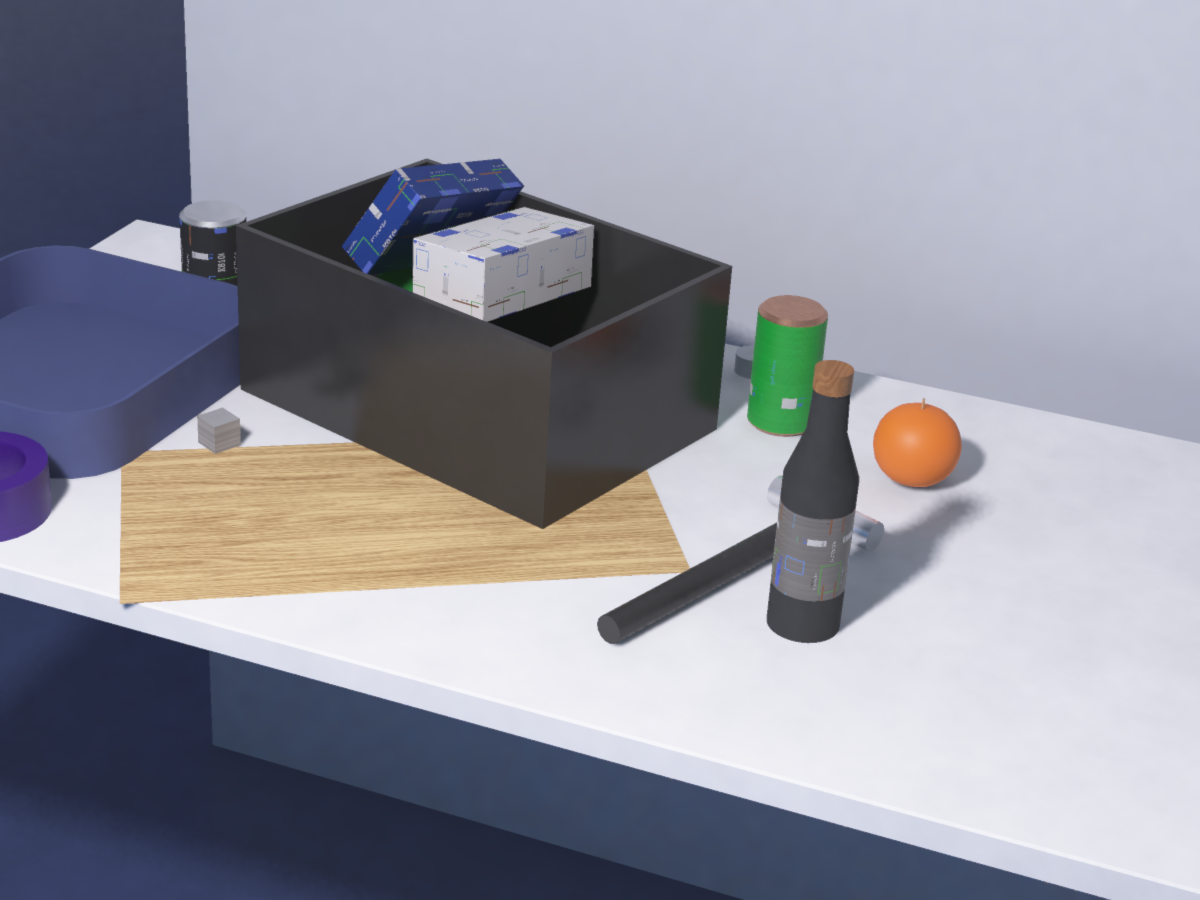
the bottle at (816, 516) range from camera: 1.59 m
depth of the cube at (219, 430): 1.86 m
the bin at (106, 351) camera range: 2.03 m
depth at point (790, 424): 1.95 m
